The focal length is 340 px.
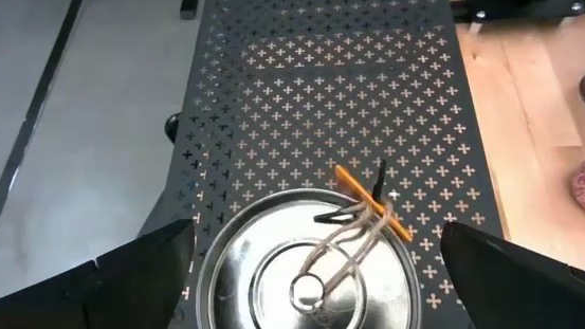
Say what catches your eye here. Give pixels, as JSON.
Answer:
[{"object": "silvery holder", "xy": [307, 280]}]

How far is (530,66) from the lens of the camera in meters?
0.42

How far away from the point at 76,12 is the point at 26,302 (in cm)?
233.5

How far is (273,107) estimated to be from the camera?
407 mm

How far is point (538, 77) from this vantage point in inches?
16.04

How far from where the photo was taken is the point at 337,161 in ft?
1.20

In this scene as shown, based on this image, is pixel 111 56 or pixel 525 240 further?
pixel 111 56

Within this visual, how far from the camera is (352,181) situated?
338 mm

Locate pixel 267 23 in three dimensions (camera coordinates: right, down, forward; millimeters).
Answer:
(-35, -193, 475)

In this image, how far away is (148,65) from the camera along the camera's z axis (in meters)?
1.64

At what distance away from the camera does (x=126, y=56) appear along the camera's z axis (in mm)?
1681

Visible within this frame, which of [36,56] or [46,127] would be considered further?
[36,56]

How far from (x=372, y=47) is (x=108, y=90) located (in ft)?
4.99

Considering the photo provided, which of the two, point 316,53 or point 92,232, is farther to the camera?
point 92,232

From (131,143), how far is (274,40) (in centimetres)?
118.2

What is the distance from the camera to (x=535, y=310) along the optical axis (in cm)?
7.1

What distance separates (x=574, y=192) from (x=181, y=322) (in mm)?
394

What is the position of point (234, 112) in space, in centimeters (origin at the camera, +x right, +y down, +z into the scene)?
(-7.0, -6.1, 40.9)
